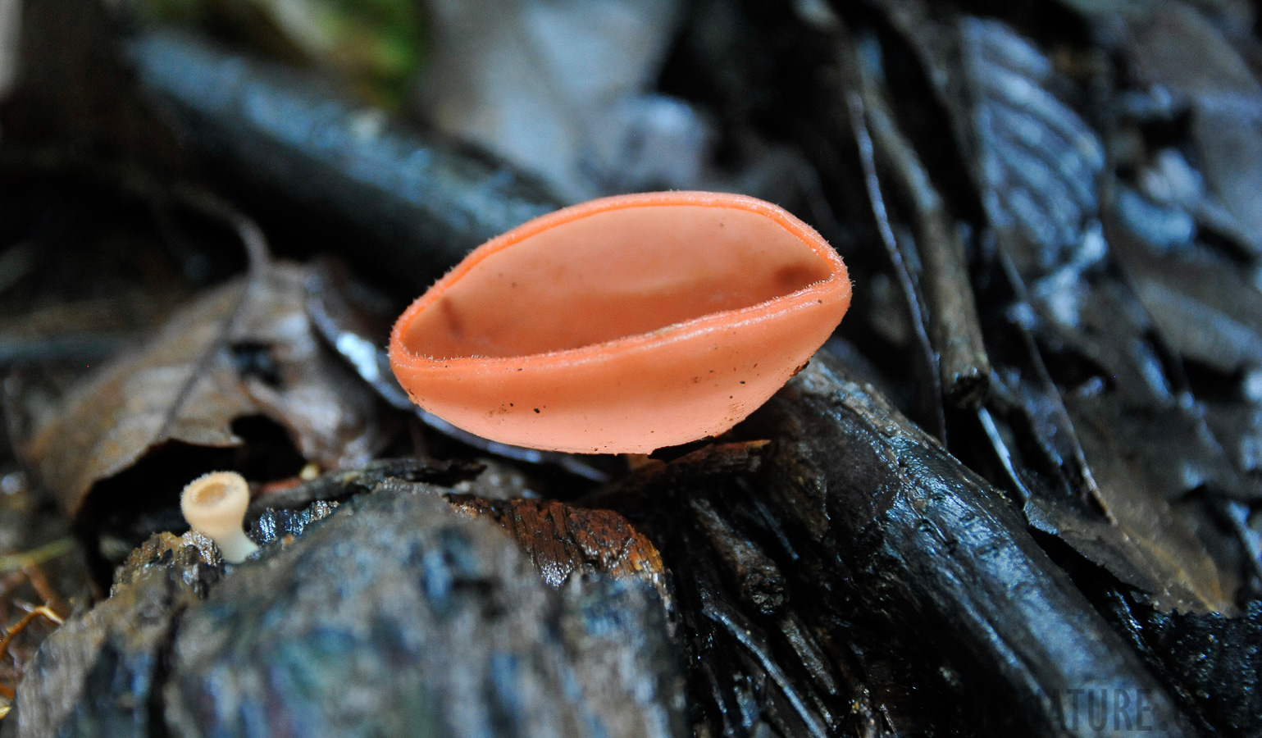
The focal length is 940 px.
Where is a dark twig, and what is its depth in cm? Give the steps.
Pixel: (894, 251)
Endpoints: (840, 32), (943, 440)
Size in pixels = √((943 - 840)² + (440 - 32)²) = 421 px
Physical size ≈ 4.0 cm
Depth = focal length × physical size / size in pixels = 940 × 4.0 / 421 = 8.9 cm
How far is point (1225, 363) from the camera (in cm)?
9.6
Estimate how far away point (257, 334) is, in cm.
10.0
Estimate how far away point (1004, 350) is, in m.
0.09
